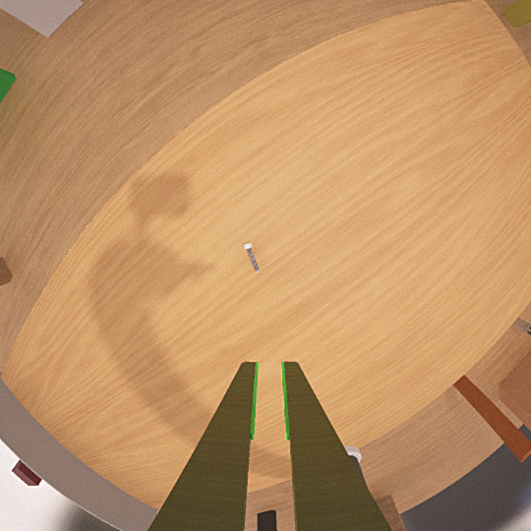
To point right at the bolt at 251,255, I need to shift 1 inch left and 0 inches up.
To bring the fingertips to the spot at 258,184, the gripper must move 1 inch left, 4 inches up and 8 inches forward.
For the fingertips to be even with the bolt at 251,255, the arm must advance 8 inches.
